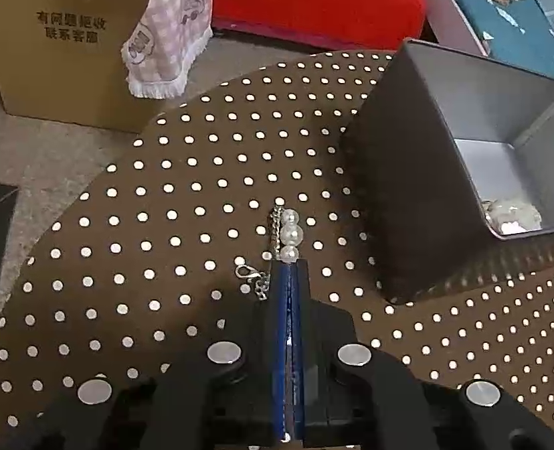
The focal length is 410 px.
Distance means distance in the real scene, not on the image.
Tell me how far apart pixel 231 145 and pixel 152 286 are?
76 millimetres

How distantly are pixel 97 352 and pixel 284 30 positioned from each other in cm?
123.4

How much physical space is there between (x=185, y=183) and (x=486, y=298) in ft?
0.52

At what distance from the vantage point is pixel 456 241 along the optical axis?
0.13 metres

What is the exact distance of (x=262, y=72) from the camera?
0.22 metres

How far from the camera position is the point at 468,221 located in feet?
0.42

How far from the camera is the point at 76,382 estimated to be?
0.13 meters

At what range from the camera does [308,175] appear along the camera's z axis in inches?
7.67

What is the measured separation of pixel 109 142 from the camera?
3.169ft

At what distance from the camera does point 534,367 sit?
182 millimetres

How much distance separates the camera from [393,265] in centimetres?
17.0

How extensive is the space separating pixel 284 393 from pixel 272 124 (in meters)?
0.15

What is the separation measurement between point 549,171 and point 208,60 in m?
1.12

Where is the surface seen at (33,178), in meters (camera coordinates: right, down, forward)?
(-0.581, -0.093, 0.860)

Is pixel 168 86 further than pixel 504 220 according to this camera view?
Yes

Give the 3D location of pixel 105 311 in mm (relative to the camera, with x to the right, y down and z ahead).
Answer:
(-62, 33, 141)

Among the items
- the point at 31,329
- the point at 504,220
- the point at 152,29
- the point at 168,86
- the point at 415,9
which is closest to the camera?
the point at 31,329

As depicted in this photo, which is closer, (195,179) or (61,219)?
(61,219)

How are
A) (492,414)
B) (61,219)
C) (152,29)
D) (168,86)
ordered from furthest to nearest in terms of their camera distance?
1. (168,86)
2. (152,29)
3. (61,219)
4. (492,414)

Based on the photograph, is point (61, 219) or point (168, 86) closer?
point (61, 219)

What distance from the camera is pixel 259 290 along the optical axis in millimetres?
164

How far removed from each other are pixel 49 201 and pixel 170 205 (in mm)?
838

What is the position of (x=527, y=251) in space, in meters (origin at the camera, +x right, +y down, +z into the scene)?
(0.101, 0.014, 0.147)
